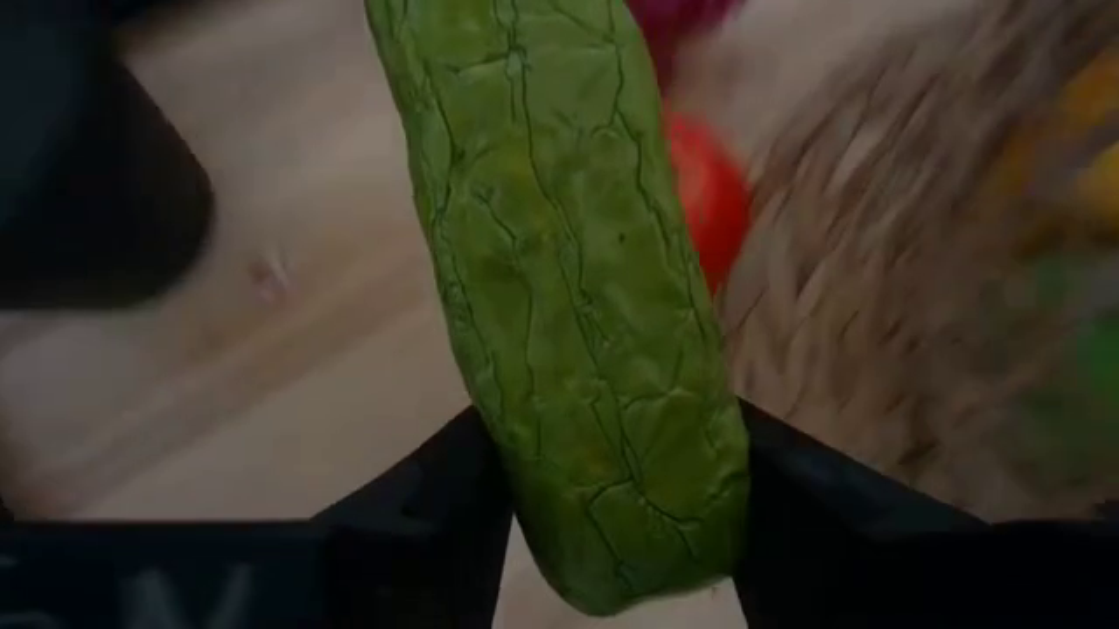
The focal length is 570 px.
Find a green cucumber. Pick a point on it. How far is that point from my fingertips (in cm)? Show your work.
Where the fingertips would meet: pixel (616, 419), depth ≈ 11.0 cm
Green cucumber: pixel (572, 290), depth ≈ 7.6 cm
Ahead = object depth − fingertip depth = 7.6 − 11.0 = -3.4 cm
Right of the fingertips ≈ -0.9 cm
Down from the fingertips ≈ -2.3 cm
Straight-line distance = √(ahead² + right² + down²) = √((-3.4)² + (-0.9)² + (-2.3)²) = 4.2 cm
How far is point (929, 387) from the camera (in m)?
0.225
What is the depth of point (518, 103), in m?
0.074
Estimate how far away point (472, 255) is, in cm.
7.7
